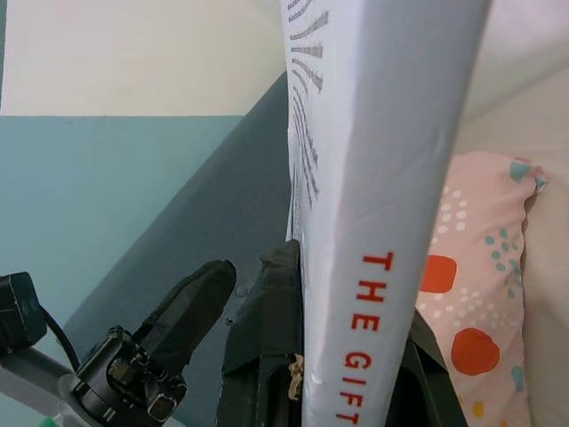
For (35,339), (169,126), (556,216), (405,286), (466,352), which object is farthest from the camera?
(169,126)

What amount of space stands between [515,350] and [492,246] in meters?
0.136

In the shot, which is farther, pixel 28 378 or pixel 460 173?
pixel 460 173

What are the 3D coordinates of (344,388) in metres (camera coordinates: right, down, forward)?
(0.010, 0.031, 0.061)

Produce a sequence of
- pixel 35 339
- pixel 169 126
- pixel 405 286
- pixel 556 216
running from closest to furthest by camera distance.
pixel 405 286 < pixel 35 339 < pixel 556 216 < pixel 169 126

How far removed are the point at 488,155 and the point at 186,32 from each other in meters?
0.722

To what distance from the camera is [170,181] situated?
0.802 m

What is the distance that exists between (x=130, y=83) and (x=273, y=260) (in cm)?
87.1

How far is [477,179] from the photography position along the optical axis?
1.877 feet

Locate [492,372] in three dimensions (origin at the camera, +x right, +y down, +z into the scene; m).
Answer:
(0.233, 0.183, 0.396)

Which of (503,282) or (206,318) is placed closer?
(206,318)

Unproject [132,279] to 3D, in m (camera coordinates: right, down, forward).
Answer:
(-0.256, 0.124, 0.616)

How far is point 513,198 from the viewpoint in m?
0.552

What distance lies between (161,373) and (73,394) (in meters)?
0.043

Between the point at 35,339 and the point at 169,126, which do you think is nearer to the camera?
the point at 35,339

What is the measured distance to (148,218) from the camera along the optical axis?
0.756 m

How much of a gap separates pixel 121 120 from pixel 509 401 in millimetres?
832

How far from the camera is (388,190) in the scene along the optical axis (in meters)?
0.049

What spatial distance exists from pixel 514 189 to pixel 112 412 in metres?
0.602

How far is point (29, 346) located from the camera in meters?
0.180

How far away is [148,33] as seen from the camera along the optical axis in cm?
83.9

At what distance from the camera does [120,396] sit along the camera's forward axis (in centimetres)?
19.0

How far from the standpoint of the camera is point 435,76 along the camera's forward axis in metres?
0.044
